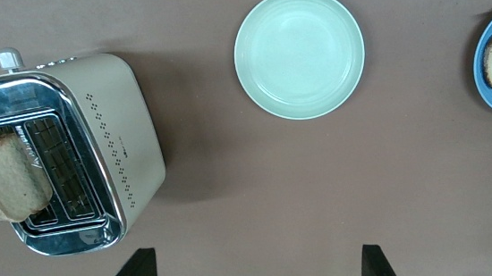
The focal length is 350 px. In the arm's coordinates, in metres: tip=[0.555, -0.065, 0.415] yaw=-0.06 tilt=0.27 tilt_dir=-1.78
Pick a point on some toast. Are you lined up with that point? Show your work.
Toast: at (17, 176)
Going straight down, the gripper lands at: (286, 72)
Gap right in the image ≈ -0.328 m
Gap up in the image ≈ -0.085 m
Image right, in the arm's axes = (cos(yaw), sin(yaw)) = (cos(-0.06), sin(-0.06)) = (0.998, -0.060)
Image up, in the arm's axes = (-sin(yaw), cos(yaw)) = (0.060, 0.998)
Move = gap right · image right + gap up · image up = -0.328 · (0.998, -0.060) + (-0.085) · (0.060, 0.998) = (-0.332, -0.065) m
New position = tip + move = (0.555, -0.065) + (-0.332, -0.065) = (0.223, -0.130) m
Distance to move = √((-0.332)² + (-0.065)²) = 0.338 m
Lined up (within 0.02 m)? 0.338 ≥ 0.02, so no
